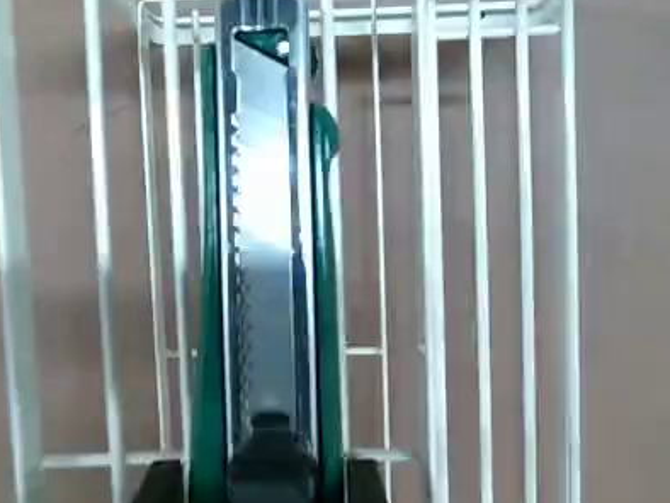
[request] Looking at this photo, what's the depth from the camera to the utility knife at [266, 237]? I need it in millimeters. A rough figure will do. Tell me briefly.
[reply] Looks like 156mm.
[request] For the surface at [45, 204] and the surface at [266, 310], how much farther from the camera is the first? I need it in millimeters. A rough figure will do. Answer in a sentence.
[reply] The surface at [45, 204] is farther by 148mm.
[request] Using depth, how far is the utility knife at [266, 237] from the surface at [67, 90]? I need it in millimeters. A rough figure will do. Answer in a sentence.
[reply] It comes to 194mm.
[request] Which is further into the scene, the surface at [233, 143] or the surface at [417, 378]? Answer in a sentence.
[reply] The surface at [417, 378] is more distant.
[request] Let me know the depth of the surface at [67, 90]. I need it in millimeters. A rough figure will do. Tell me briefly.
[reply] About 300mm.
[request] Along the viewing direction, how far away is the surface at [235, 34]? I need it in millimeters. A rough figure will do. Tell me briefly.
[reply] 153mm.
